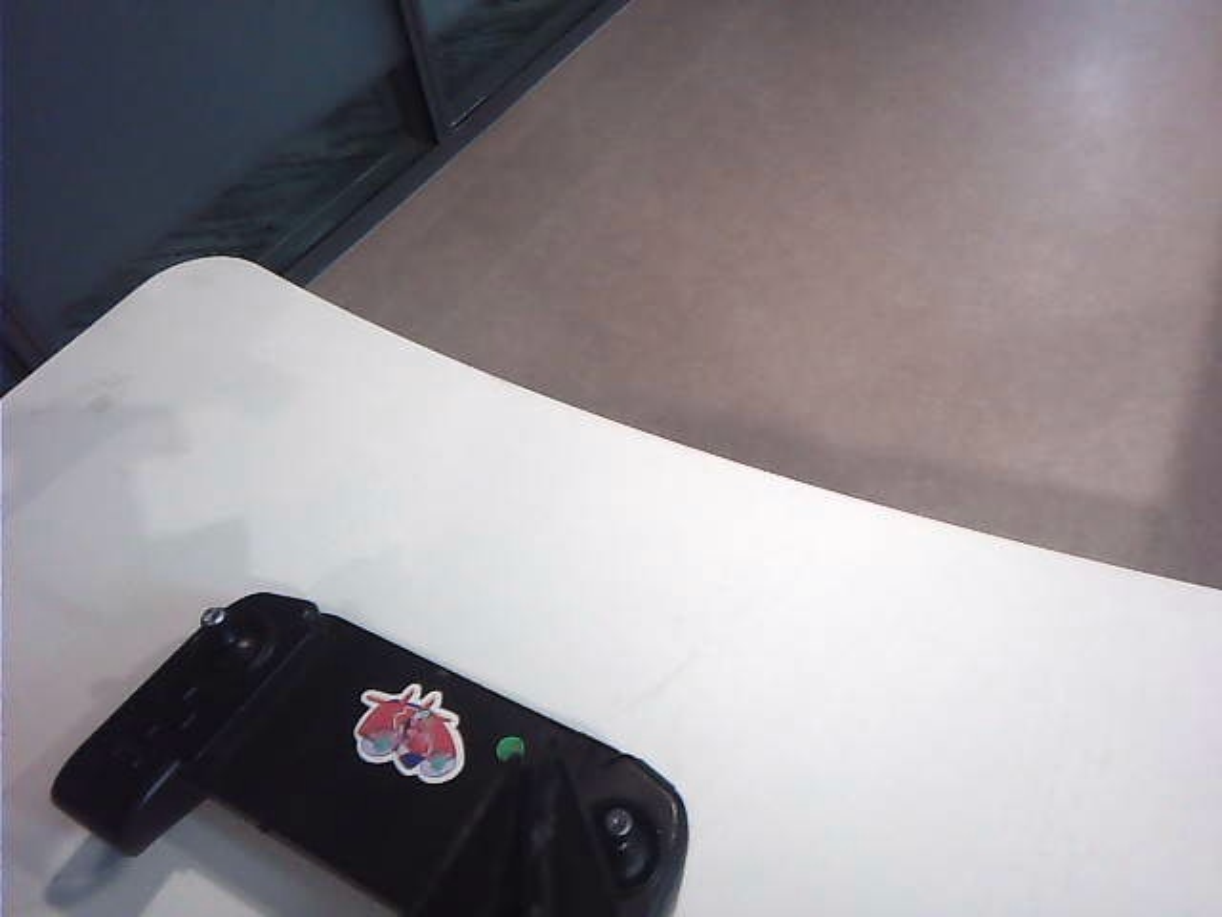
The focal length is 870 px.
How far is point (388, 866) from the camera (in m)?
0.30
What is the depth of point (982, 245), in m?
1.68
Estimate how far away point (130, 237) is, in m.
1.44
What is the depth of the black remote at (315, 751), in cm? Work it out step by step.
Actual size ≈ 21.9 cm
Edge pixels: (115, 713), (685, 821)
Apparent size = √((685 − 115)² + (821 − 713)²) = 580 px
Distance = focal length × actual size ÷ apparent size = 870 × 21.9 ÷ 580 = 32.9 cm
